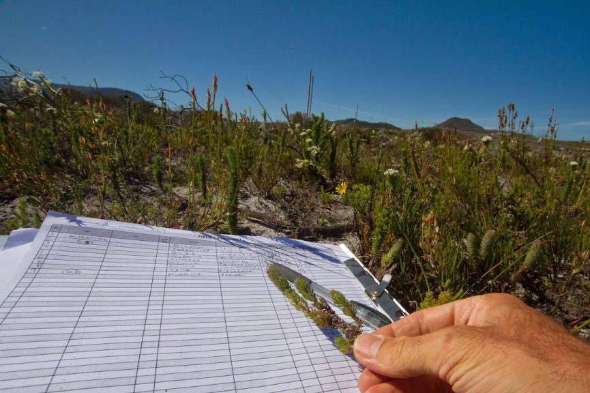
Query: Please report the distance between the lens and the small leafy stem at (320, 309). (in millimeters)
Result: approximately 235 millimeters
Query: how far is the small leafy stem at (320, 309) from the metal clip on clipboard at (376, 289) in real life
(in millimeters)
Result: approximately 102 millimeters
